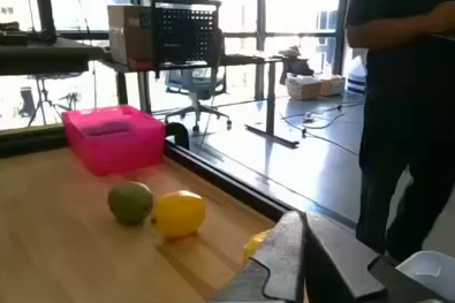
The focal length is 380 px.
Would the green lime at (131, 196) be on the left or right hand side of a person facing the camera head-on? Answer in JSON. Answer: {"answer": "right"}
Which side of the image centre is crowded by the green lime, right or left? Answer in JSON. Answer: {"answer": "left"}
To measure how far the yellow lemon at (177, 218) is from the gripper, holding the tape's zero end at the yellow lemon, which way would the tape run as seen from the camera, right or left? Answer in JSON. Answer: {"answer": "right"}
